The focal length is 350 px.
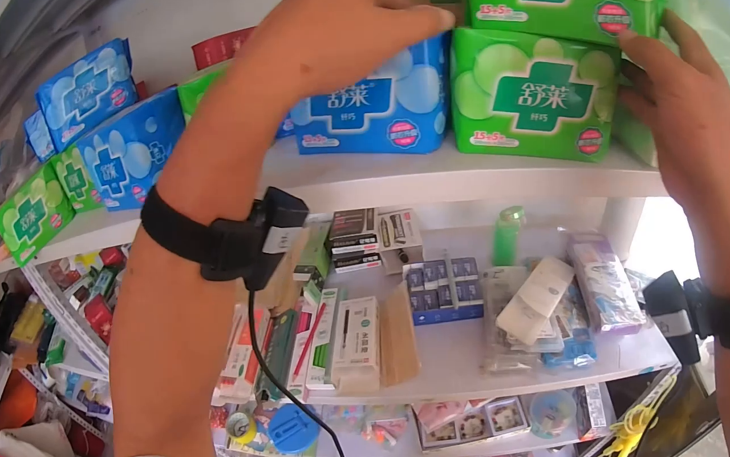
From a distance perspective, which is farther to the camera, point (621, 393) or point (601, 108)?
point (621, 393)

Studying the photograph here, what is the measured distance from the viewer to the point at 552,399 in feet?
2.224

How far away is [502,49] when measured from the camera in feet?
0.722

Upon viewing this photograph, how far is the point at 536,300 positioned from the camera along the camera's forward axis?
0.512 metres

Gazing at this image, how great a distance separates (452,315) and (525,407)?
0.410 metres

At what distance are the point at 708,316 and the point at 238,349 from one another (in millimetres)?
641

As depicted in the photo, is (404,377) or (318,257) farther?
(318,257)

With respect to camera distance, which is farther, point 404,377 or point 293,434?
point 293,434

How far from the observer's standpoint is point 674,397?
50.5 cm

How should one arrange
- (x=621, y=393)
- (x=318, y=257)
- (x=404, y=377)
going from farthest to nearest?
(x=621, y=393) > (x=318, y=257) > (x=404, y=377)

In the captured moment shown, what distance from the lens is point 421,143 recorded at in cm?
28.8

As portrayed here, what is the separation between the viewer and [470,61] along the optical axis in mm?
235

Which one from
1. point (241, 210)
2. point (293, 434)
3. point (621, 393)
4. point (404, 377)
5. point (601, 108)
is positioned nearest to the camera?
point (241, 210)

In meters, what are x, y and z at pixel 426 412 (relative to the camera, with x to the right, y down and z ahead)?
(0.138, 0.444, 0.761)

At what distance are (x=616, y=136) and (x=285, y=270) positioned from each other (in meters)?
0.635

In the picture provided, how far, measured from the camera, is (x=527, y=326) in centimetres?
46.8

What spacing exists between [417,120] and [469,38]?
0.263 feet

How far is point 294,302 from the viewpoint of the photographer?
688 mm

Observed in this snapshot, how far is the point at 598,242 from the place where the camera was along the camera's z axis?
1.929 ft

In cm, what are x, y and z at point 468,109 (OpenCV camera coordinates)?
(7.7, -9.5, 25.7)

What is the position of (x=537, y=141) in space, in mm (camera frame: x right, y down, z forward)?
(134, -73, 252)

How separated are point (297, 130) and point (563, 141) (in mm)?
237

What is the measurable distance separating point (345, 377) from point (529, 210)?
1.858 ft
